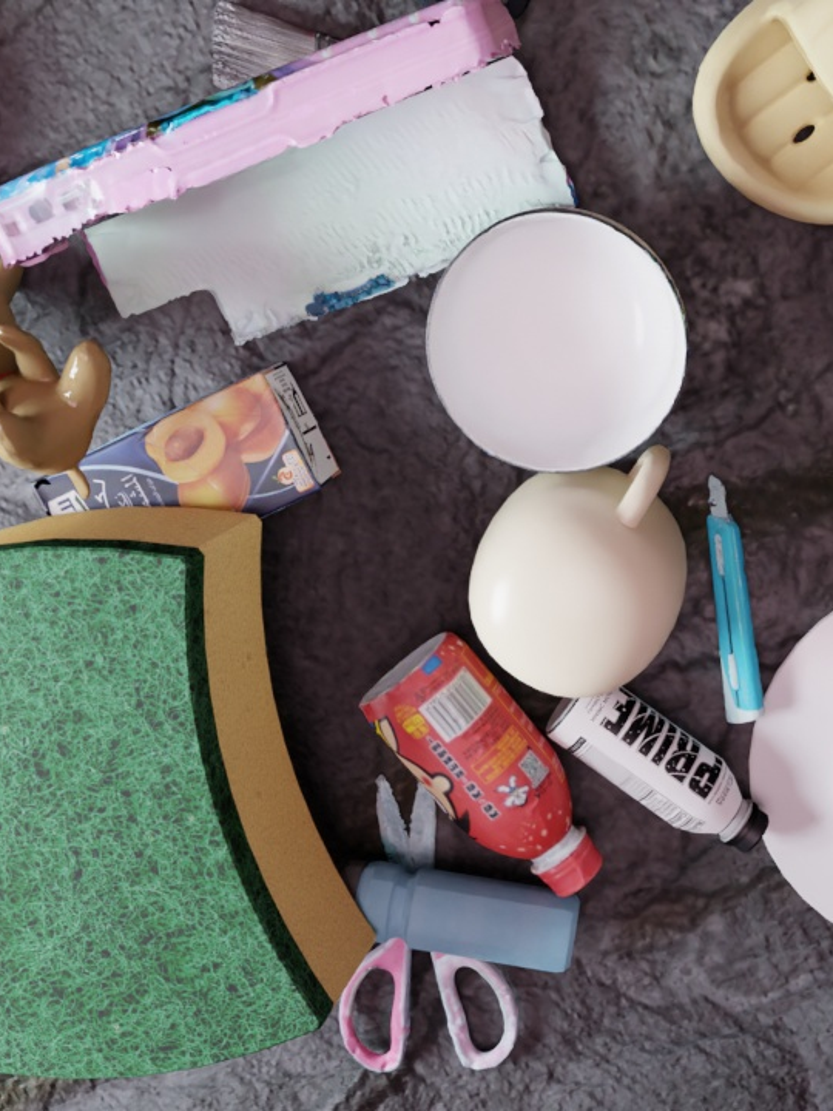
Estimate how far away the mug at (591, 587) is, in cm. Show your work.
Opposite edges: (580, 470), (580, 698)
Physical size parallel to the image plane ≈ 10.2 cm
Size in pixels = 698 - 470 = 228 px
Focal length ≈ 1420 px
Distance = focal length * physical size / size in pixels = 1420 * 10.2 / 228 = 63.5 cm
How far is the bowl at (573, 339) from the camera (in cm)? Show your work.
Opposite edges: (425, 344), (689, 344)
Physical size parallel to the image plane ≈ 11.7 cm
Size in pixels = 689 - 425 = 264 px
Distance = focal length * physical size / size in pixels = 1420 * 11.7 / 264 = 62.9 cm
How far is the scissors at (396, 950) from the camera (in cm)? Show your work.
Opposite edges: (433, 798), (386, 1072)
Physical size parallel to the image plane ≈ 14.5 cm
Size in pixels = sqrt((433 - 386)^2 + (1072 - 798)^2) = 278 px
Distance = focal length * physical size / size in pixels = 1420 * 14.5 / 278 = 74.1 cm
